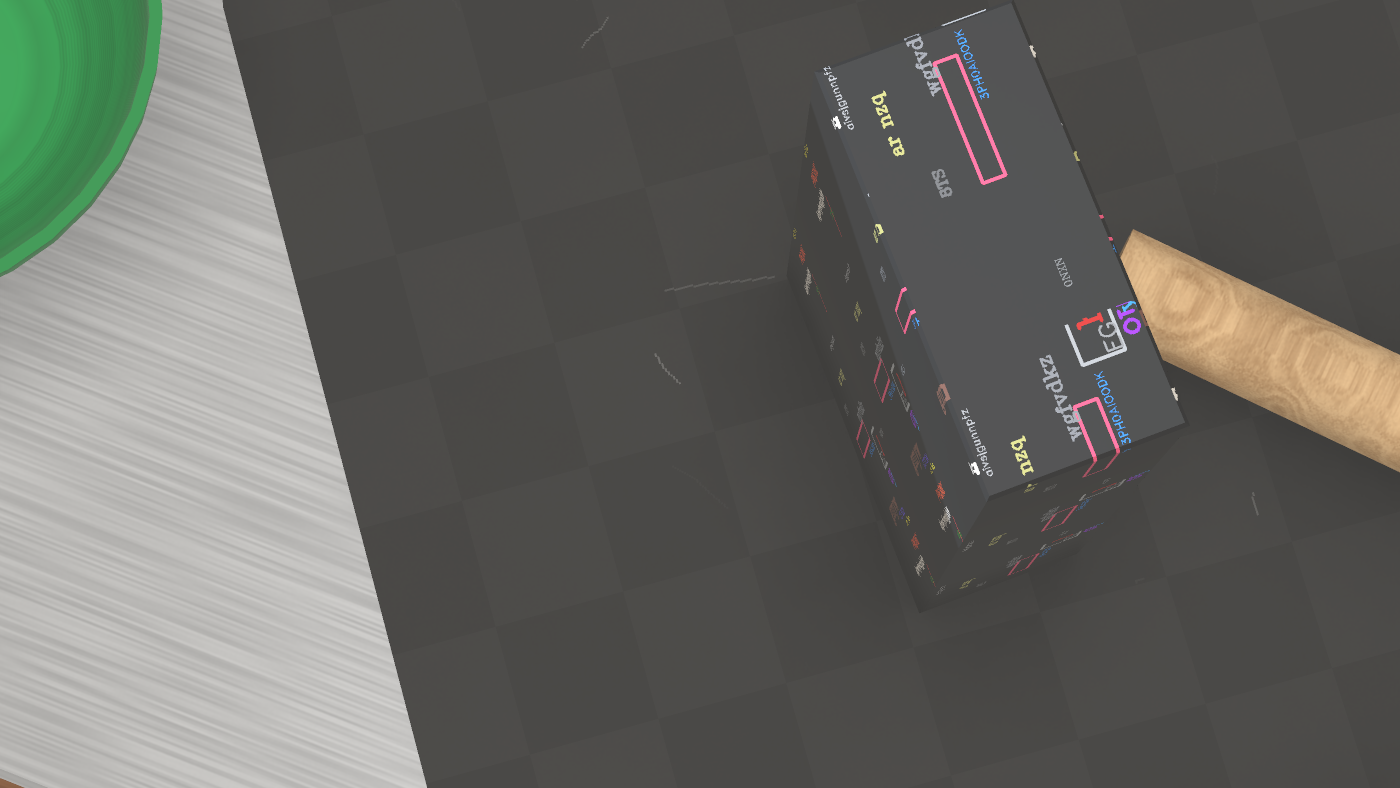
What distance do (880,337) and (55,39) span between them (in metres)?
0.24

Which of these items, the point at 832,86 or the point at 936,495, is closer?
the point at 832,86

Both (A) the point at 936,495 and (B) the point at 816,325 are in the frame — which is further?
(B) the point at 816,325

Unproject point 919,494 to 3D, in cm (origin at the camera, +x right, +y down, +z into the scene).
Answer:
(4.6, 2.1, 64.7)

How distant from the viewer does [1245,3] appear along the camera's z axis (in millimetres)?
753

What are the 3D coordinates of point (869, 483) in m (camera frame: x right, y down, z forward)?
(0.040, 0.021, 0.727)

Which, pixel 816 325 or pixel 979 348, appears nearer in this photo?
pixel 979 348

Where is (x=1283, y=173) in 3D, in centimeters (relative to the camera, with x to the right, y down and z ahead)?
(14.0, -5.3, 74.5)

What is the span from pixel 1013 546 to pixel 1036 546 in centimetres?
2.0

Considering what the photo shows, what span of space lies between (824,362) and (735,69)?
0.253 feet

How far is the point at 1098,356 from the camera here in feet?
1.85

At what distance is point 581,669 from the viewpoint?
72.2 cm

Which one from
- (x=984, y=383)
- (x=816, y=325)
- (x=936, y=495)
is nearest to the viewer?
(x=984, y=383)

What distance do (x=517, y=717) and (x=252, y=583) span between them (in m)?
0.07

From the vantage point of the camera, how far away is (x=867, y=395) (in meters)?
0.67

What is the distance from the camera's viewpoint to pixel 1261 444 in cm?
73.3

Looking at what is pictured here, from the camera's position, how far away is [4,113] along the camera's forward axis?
743 mm

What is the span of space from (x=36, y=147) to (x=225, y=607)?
11.9 cm

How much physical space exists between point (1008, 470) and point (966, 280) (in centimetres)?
3.6

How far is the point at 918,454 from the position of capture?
2.053 feet

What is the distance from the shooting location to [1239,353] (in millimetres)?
712

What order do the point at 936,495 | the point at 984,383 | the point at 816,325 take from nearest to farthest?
the point at 984,383 → the point at 936,495 → the point at 816,325

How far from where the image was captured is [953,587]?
27.30 inches
